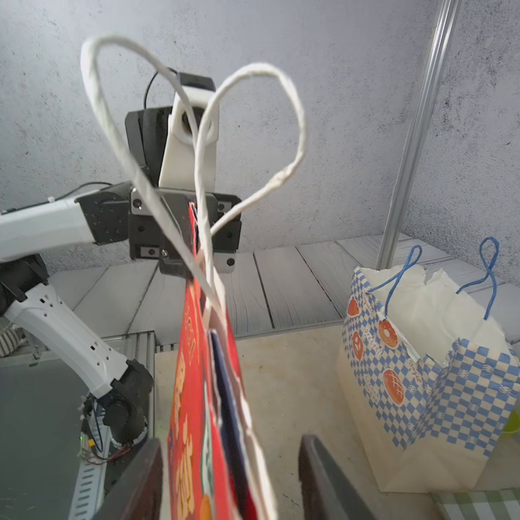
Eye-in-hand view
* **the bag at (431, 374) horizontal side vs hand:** Right.
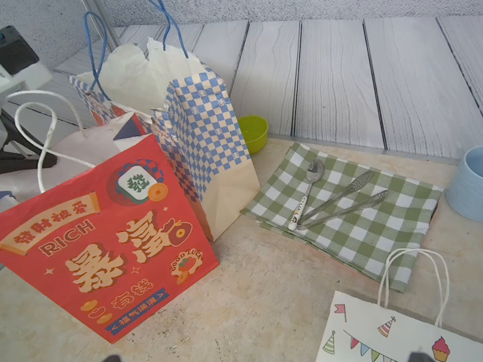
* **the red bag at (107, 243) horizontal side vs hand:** Left.
